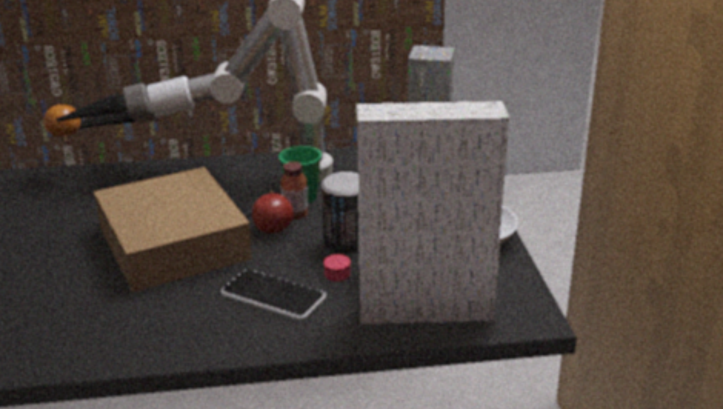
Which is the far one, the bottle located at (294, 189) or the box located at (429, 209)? bottle
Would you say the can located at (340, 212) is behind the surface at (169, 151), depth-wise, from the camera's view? Nope
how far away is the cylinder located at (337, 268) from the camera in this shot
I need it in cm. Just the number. 128
